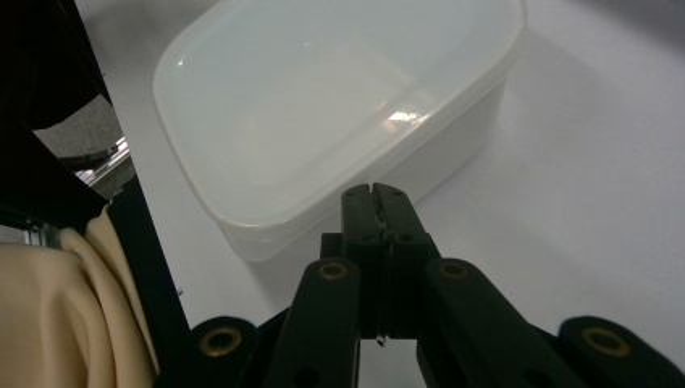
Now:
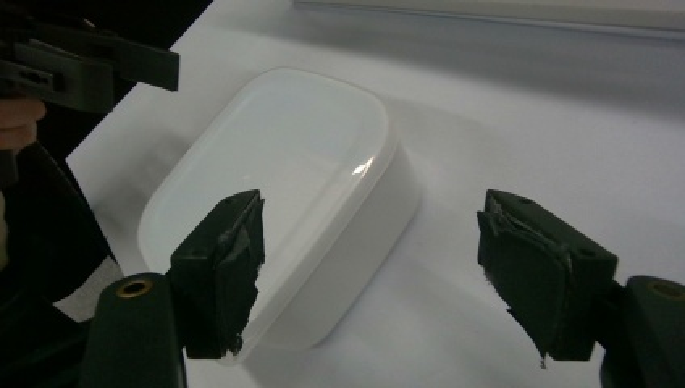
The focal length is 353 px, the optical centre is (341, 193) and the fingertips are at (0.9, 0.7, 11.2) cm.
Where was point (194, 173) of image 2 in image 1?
[235, 26]
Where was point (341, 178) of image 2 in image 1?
[416, 97]
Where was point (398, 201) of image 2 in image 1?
[470, 134]
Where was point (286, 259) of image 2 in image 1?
[328, 173]
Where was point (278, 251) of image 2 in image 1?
[317, 161]
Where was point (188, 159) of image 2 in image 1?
[229, 3]
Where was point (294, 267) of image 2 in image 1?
[340, 184]
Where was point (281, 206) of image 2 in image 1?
[333, 106]
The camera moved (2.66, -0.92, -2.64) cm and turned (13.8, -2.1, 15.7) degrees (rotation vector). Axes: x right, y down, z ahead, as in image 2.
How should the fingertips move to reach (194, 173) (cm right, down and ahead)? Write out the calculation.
In image 1: (235, 26)
Lens distortion: small
Without the rotation = (235, 26) rotated by (-13.8, 2.1, -15.7) degrees = (229, 151)
Parallax in x = 229 - 194 = 35 px
Pixels from centre = 229 - 341 = -112 px
Depth = (focal length × move right - pixels from centre × move ahead) / parallax = (353 × 2.66 - (-112) × (-2.64)) / 35 = (938.98 - 295.68) / 35 = 643.3 / 35 = 18.4 cm
Right of the camera = (x - centre x) × depth / focal length = (194 - 341) × 18.4 / 353 = -7.7 cm
Down from the camera = (y - centre y) × depth / focal length = (173 - 193) × 18.4 / 353 = -1.0 cm
Offset = (right, down, depth) - fingertips = (-7.7, -1.0, 18.4) - (0.9, 0.7, 11.2) = (-8.6, -1.7, 7.2) cm
Between the fingers? no
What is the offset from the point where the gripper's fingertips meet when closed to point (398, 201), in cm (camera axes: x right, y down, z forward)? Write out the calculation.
In image 1: (470, 134)
Lens distortion: small
Without the rotation = (470, 134) rotated by (-13.8, 2.1, -15.7) degrees = (472, 184)
Parallax in x = 472 - 398 = 74 px
Pixels from centre = 472 - 341 = 131 px
Depth = (focal length × move right - pixels from centre × move ahead) / parallax = (353 × 2.66 - 131 × (-2.64)) / 74 = (938.98 - (-345.84)) / 74 = 1284.82 / 74 = 17.4 cm
Right of the camera = (x - centre x) × depth / focal length = (398 - 341) × 17.4 / 353 = 2.8 cm
Down from the camera = (y - centre y) × depth / focal length = (201 - 193) × 17.4 / 353 = 0.4 cm
Offset = (right, down, depth) - fingertips = (2.8, 0.4, 17.4) - (0.9, 0.7, 11.2) = (1.9, -0.3, 6.2) cm
Between the fingers? no
